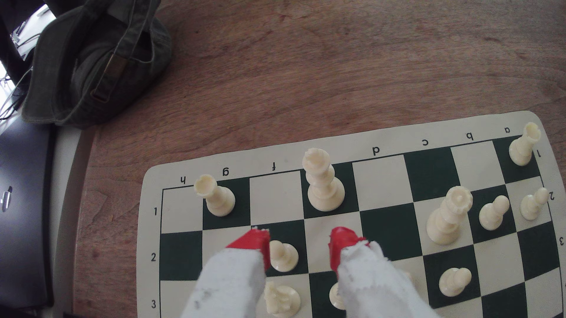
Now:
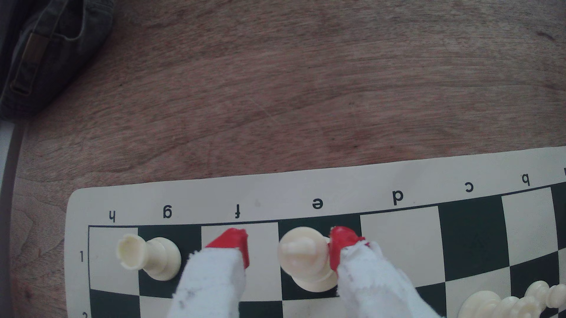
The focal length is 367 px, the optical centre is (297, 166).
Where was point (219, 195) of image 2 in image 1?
[261, 158]
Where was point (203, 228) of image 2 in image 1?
[251, 179]
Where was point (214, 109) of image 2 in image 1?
[255, 108]
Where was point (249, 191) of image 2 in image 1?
[281, 154]
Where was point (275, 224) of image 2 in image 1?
[298, 172]
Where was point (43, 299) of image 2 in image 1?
[111, 253]
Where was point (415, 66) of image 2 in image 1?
[386, 73]
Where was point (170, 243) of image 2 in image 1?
[228, 189]
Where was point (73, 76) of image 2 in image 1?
[142, 92]
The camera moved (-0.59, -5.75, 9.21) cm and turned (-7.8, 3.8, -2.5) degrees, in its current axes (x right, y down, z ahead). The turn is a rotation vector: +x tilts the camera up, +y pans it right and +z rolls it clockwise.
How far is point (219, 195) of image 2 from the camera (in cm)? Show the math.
Match in image 1: (261, 158)
Lens distortion: small
With the camera's turn undone = (261, 158) rotated by (7.8, -3.8, 2.5) degrees = (237, 105)
Shift in y = 105 − 195 = -90 px
Pixels from centre = 105 − 166 = -61 px
Depth = (focal length × move down − pixels from centre × move ahead) ÷ shift = (367 × (-5.75) − (-61) × 9.21) ÷ (-90) = (-2110.25 − (-561.81)) ÷ (-90) = -1548.44 ÷ (-90) = 17.2 cm
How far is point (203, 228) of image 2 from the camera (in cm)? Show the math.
Match in image 1: (251, 179)
Lens distortion: small
With the camera's turn undone = (251, 179) rotated by (7.8, -3.8, 2.5) degrees = (226, 126)
Shift in y = 126 − 228 = -102 px
Pixels from centre = 126 − 166 = -40 px
Depth = (focal length × move down − pixels from centre × move ahead) ÷ shift = (367 × (-5.75) − (-40) × 9.21) ÷ (-102) = (-2110.25 − (-368.4)) ÷ (-102) = -1741.85 ÷ (-102) = 17.1 cm
